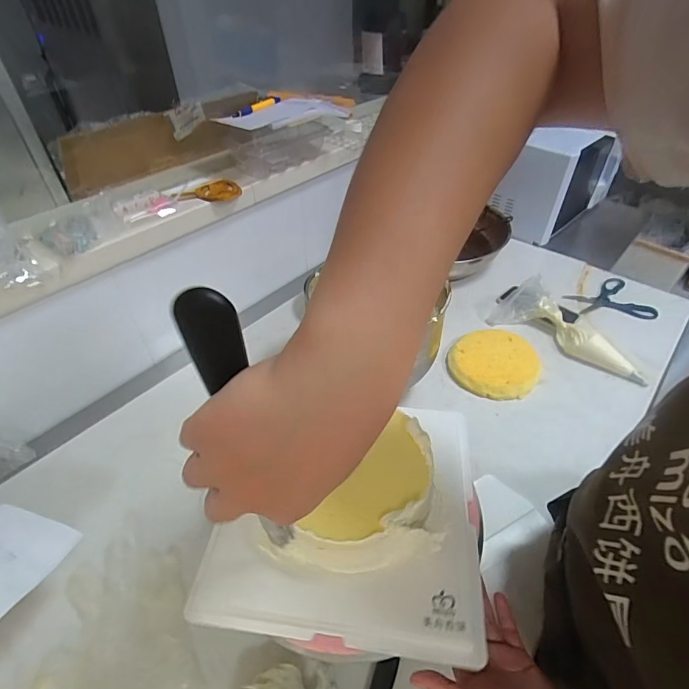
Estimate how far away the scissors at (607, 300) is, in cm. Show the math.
Opposite edges: (562, 297), (656, 309)
Real size parallel to the image plane ≈ 21.8 cm
Size in pixels = √((656 - 562)² + (309 - 297)²) = 95 px
Focal length ≈ 420 px
Depth = focal length · real size / size in pixels = 420 · 21.8 / 95 = 96.4 cm
